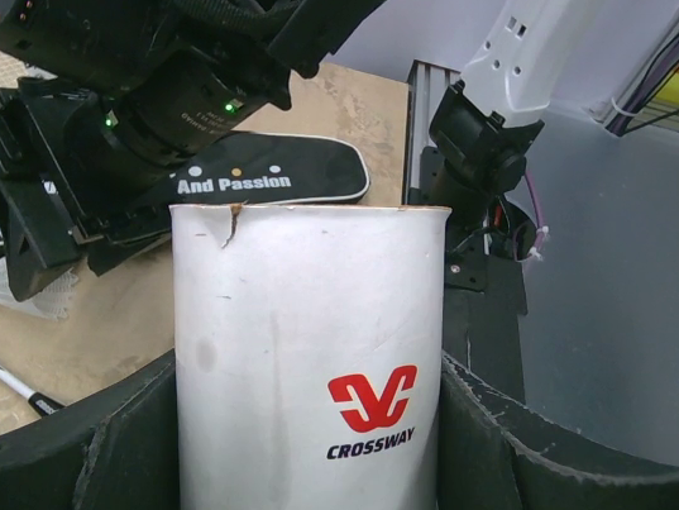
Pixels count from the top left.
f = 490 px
[request] camera to the long white tube seen at column 307, row 272 distance pls
[reply] Approx. 86 millimeters
[request] Could you check which is nearer to the camera, the spot at pixel column 555, row 466 or the spot at pixel column 4, row 272?
[reply] The spot at pixel column 555, row 466
[request] Calculate the distance from the long white tube seen at column 307, row 272 to the spot at pixel column 55, row 427.
[reply] Approx. 51 millimeters
[request] How far is the spot at pixel column 612, row 422 to the spot at pixel column 616, row 87?
[reply] Approx. 499 millimeters
[request] between the spot at pixel column 616, row 87 and the spot at pixel column 612, row 422 which is further from camera
[reply] The spot at pixel column 616, row 87
[request] Check whether the distance from the camera to the spot at pixel column 663, row 391 is below 190 millimeters. Yes or no?
[reply] No
[request] Depth reading at the spot at pixel column 55, row 427?
[reply] Approx. 82 millimeters
